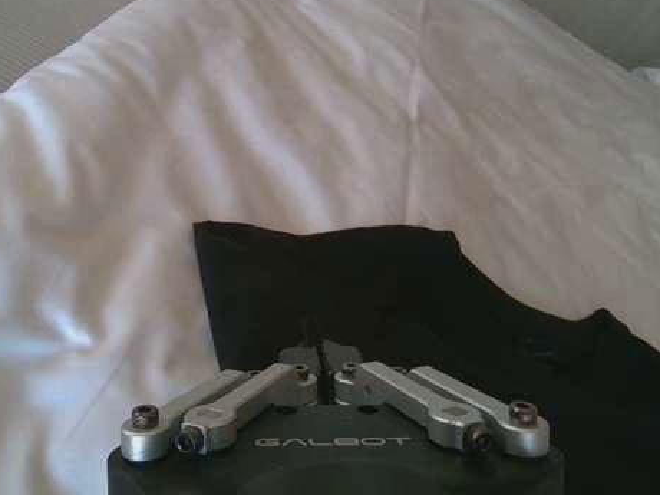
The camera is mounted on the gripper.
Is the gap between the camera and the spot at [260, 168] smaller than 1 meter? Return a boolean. true
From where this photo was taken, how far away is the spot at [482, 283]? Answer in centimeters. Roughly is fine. 43
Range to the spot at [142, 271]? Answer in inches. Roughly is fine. 12
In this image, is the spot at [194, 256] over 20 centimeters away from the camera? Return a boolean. true
